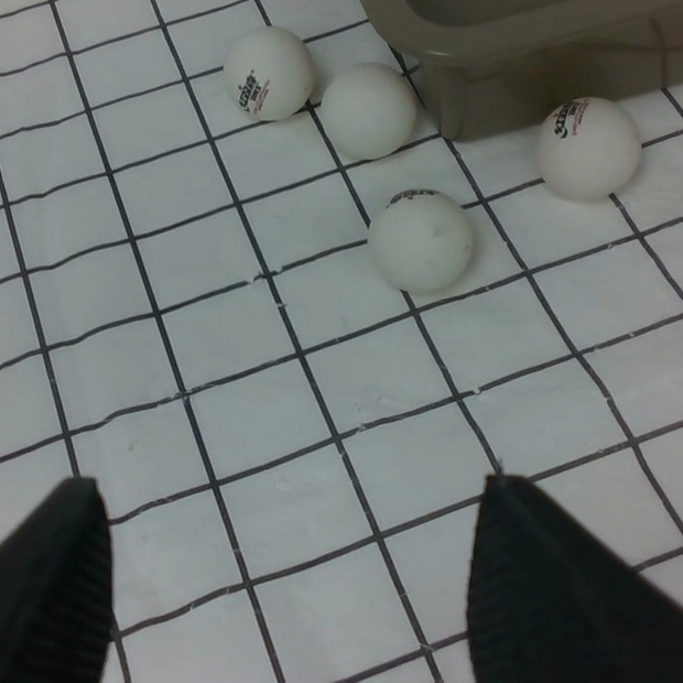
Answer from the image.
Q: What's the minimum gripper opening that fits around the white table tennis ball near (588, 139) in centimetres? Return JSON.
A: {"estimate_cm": 4}
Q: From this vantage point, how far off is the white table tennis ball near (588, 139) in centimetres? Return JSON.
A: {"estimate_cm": 38}
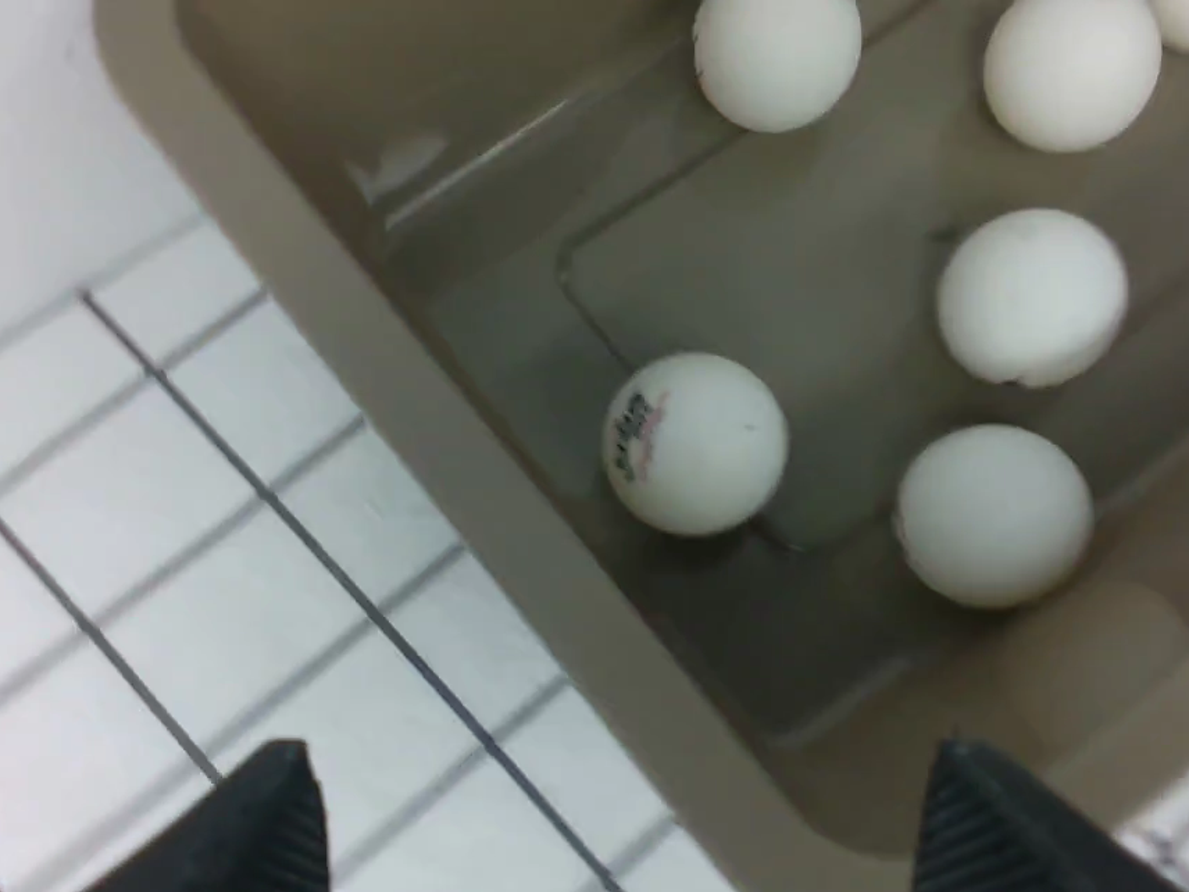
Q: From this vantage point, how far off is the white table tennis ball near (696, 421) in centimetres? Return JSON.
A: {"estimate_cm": 25}
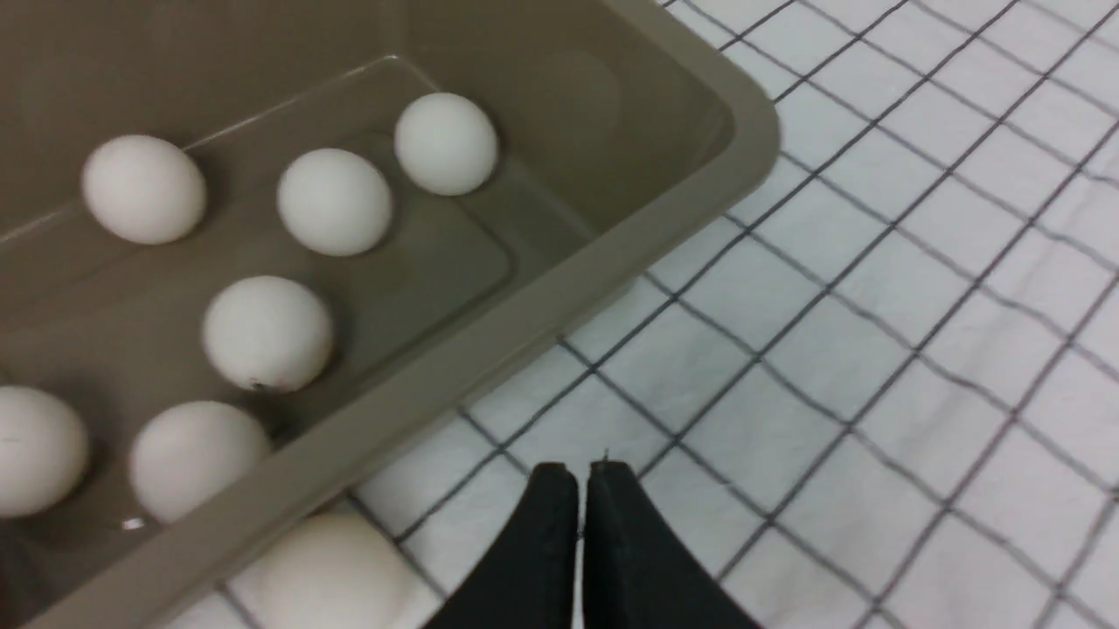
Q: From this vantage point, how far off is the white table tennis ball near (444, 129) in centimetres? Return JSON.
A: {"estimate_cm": 30}
